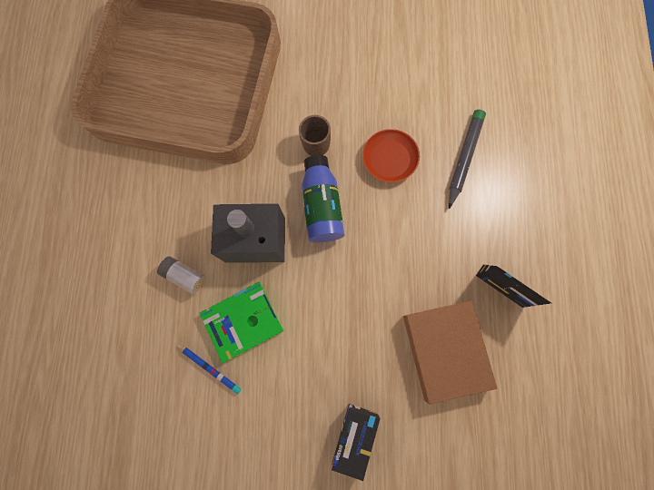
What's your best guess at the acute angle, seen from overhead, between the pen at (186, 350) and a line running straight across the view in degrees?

around 35 degrees

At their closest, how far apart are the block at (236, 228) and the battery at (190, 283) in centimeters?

around 3 cm

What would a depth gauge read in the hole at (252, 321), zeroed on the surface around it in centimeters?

around 1 cm

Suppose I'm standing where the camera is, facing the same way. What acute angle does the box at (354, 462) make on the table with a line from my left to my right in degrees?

around 73 degrees

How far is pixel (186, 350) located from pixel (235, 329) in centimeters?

around 6 cm

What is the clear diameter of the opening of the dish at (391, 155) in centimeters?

around 7 cm

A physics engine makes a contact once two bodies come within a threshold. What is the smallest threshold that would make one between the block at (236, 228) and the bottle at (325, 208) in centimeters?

around 3 cm

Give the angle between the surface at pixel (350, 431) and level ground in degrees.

around 0 degrees

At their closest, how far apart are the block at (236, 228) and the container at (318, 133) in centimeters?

around 9 cm

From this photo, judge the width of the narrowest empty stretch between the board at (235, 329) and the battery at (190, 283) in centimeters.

around 2 cm

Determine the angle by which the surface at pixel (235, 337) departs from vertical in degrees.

around 90 degrees

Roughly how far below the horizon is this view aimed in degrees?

around 78 degrees

